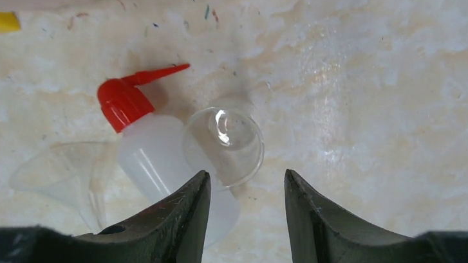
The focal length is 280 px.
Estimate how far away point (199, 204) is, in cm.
11.1
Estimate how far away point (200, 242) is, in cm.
11.7
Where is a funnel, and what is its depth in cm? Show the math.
Position in the image: (55, 174)
Endpoints: (10, 186), (89, 187)
Span in pixels = sqrt((89 - 10)^2 + (187 - 186)^2) = 79 px
Real span: about 7.9 cm
Depth = focal length * real span / span in pixels = 280 * 7.9 / 79 = 28.0 cm
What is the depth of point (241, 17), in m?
0.227
